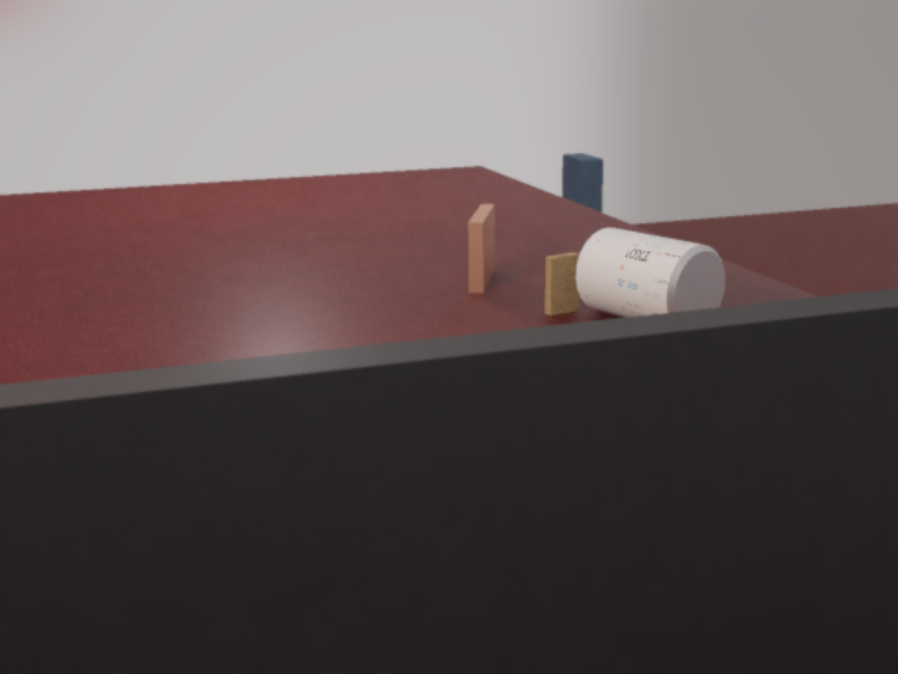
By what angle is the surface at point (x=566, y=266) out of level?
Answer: 90 degrees
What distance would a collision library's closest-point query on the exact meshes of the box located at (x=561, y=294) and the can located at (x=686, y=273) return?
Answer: 0.005 meters
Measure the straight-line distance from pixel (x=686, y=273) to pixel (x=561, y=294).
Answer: 0.125 meters
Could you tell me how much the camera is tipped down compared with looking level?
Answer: 17 degrees
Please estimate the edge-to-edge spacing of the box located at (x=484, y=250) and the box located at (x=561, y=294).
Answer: 0.092 meters
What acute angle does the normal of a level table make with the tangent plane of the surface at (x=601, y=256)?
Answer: 34 degrees
